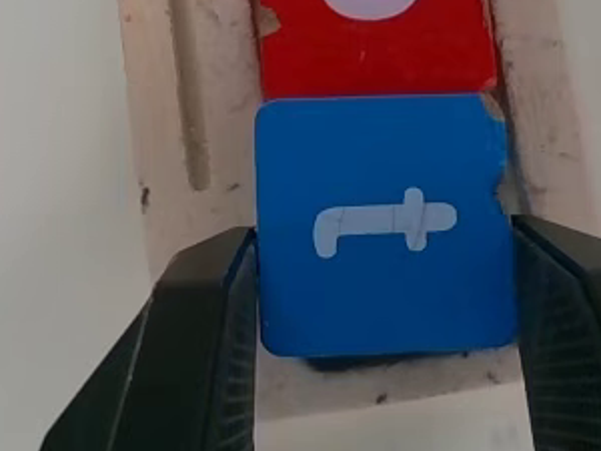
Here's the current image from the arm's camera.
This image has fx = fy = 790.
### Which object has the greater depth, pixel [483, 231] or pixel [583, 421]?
I think pixel [483, 231].

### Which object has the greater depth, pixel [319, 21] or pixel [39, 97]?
I think pixel [39, 97].

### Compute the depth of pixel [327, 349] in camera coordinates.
About 9.5 centimetres from the camera.

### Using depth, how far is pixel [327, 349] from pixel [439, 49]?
The distance is about 4.0 centimetres.

